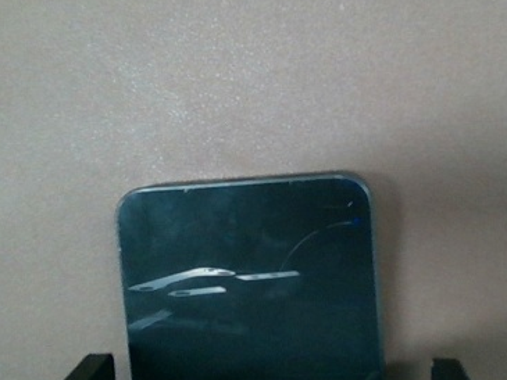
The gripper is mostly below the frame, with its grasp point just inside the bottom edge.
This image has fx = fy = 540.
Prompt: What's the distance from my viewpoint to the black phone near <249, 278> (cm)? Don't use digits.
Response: Fifteen centimetres.

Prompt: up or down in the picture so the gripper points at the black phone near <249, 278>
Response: Up.

